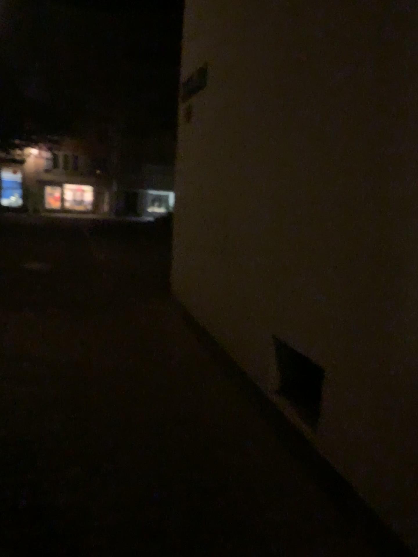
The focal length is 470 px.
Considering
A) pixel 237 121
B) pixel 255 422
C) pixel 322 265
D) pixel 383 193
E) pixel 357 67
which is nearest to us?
pixel 383 193

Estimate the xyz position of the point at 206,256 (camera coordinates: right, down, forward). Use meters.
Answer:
(-0.01, -0.15, 4.45)

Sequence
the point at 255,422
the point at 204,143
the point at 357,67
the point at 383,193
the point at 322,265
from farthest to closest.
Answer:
the point at 204,143 > the point at 255,422 > the point at 322,265 > the point at 357,67 > the point at 383,193

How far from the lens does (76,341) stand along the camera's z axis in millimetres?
4348

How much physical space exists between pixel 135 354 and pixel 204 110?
2.41 meters

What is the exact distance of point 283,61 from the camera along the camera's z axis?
2.92m

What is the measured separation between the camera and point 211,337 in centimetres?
436

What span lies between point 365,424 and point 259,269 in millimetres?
1406

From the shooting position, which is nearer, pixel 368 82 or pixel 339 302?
pixel 368 82

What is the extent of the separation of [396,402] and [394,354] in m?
0.19

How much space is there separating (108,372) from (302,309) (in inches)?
69.9

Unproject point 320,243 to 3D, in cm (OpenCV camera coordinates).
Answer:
(59, -15, 248)

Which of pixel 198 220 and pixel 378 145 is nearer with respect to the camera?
pixel 378 145

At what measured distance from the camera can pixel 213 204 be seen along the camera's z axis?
14.0 feet

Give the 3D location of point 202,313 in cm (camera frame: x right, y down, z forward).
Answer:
(-6, 40, 457)

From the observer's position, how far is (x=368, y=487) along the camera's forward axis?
204 cm

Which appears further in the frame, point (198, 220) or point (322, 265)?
point (198, 220)

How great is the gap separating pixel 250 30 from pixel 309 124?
1317 millimetres

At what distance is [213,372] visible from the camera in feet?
12.4

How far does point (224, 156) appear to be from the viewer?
3.98m

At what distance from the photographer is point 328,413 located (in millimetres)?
2369

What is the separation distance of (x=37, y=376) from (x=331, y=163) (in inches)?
103

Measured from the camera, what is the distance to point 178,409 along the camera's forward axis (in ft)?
10.3
